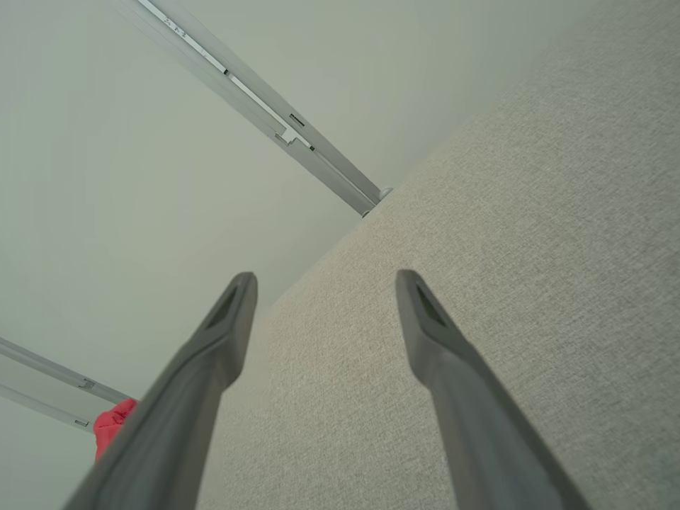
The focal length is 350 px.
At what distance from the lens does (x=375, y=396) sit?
0.266 m

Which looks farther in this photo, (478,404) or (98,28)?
(98,28)

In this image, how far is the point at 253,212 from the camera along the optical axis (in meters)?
0.791

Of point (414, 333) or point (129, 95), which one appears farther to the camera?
point (129, 95)

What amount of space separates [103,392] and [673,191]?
4.436ft

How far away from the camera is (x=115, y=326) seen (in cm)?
93.2

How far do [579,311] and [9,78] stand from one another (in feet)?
3.049

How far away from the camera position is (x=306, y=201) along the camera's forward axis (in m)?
0.789

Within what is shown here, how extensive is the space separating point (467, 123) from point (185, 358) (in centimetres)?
44.2

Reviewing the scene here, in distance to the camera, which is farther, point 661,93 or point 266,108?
point 266,108

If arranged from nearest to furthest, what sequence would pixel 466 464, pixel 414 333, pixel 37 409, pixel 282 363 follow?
pixel 466 464
pixel 414 333
pixel 282 363
pixel 37 409

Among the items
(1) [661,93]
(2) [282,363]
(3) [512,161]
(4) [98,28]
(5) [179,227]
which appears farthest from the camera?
(5) [179,227]

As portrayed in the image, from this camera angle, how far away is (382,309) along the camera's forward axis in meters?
0.317

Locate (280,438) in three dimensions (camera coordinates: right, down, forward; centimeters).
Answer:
(-5.4, 17.0, 31.9)

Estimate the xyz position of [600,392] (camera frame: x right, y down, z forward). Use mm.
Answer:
(123, 65, 171)

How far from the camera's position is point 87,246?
79.8cm

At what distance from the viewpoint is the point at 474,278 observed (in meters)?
0.262

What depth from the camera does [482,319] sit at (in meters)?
0.238

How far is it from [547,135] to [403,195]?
0.172 metres

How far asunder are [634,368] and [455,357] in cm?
14.4

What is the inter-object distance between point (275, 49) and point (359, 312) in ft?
1.780

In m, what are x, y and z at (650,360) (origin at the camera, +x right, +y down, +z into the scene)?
(0.140, 0.047, 0.164)

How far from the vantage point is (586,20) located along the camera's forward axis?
0.370m
